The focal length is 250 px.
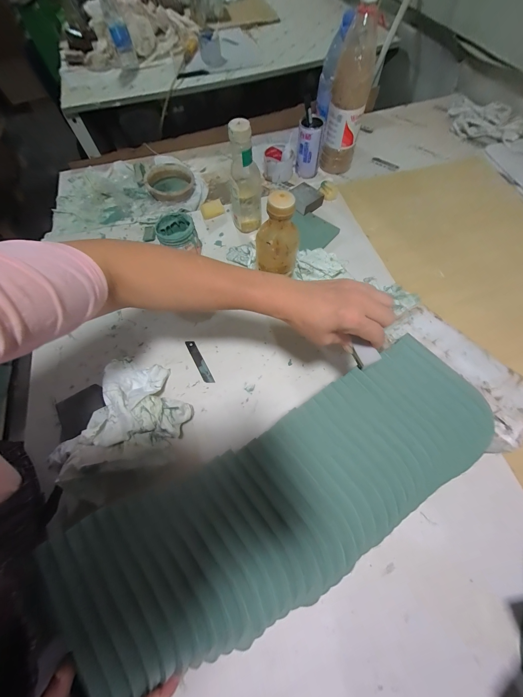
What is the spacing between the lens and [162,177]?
67.6 cm

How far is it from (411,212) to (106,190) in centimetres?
78.3

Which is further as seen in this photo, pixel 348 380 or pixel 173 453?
pixel 173 453

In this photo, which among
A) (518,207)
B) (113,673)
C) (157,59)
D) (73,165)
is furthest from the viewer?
(157,59)

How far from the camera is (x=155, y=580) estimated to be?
25.6 centimetres

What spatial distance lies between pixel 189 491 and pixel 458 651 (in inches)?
15.27

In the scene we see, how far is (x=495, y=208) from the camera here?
60.7 cm

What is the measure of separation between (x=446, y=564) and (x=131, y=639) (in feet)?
1.304

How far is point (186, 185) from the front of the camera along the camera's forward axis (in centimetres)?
67.7

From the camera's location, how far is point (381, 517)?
0.273 metres

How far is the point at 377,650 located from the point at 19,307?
0.540 meters

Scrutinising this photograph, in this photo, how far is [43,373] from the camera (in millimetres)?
463

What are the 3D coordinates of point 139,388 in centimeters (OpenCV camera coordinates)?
(-19.9, 6.6, 40.5)

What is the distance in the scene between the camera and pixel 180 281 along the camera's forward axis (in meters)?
0.275

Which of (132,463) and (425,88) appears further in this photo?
(425,88)

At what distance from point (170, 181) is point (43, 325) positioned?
0.665 meters

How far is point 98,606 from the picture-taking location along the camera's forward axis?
24.9 centimetres

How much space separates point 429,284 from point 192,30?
1.379m

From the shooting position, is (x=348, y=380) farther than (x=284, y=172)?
No

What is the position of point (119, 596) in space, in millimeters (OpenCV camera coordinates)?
(-144, 253, 252)

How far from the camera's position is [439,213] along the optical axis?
1.962 ft

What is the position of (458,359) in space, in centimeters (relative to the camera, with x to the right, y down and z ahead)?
(27.8, 1.6, 35.0)

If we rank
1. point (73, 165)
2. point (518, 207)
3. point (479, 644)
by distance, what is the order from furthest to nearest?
point (73, 165), point (518, 207), point (479, 644)
